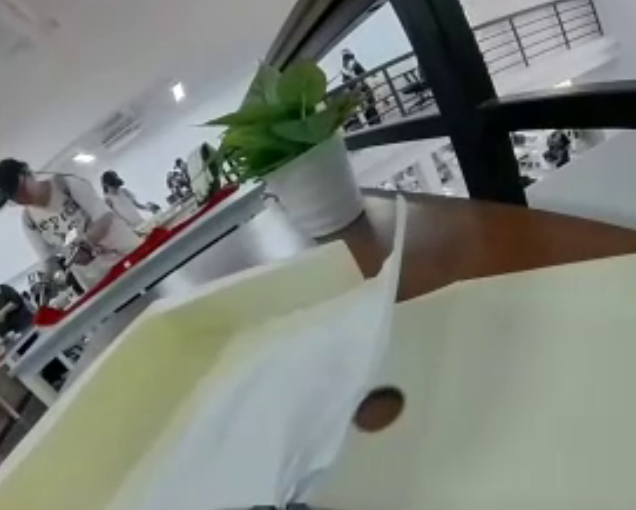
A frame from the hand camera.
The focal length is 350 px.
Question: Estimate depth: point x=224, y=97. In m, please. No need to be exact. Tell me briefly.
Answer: From where the picture was taken, point x=224, y=97 is about 3.88 m away.

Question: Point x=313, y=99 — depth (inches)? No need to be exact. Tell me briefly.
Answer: The camera sees point x=313, y=99 at a depth of 15 in.

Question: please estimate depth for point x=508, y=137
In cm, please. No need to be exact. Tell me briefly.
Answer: The camera is separated from point x=508, y=137 by 37 cm.

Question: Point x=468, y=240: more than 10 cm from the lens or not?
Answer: yes

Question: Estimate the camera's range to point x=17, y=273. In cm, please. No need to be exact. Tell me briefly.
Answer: Measured from the camera, point x=17, y=273 is 373 cm away.

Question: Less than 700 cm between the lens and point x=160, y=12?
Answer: yes

